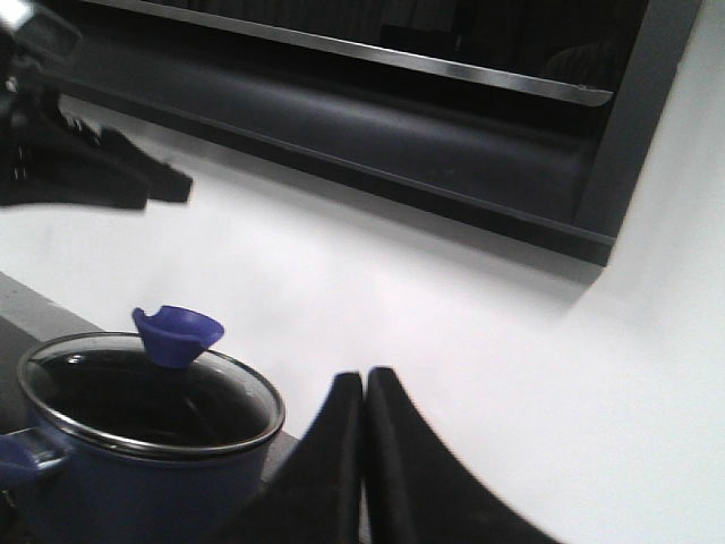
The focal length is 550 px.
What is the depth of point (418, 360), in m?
0.584
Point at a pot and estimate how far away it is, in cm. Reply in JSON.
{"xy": [136, 487], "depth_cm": 31.0}
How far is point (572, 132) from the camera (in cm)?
49.0
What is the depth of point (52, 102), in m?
0.309
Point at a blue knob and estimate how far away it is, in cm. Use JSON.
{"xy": [177, 333], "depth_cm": 38.6}
